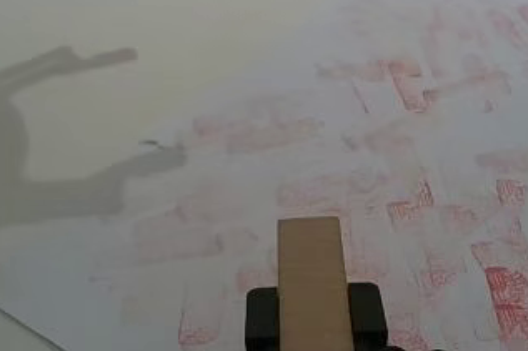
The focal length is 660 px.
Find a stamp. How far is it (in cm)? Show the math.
Pixel: (313, 305)
Endpoints: (279, 319), (351, 317)
Size in pixels = sqrt((351 - 279)^2 + (319 - 317)^2) = 72 px
True size ≈ 1.8 cm
Depth = focal length * true size / size in pixels = 660 * 1.8 / 72 = 16.5 cm
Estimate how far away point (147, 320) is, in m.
0.20
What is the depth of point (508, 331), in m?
0.20
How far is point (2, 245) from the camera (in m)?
0.22
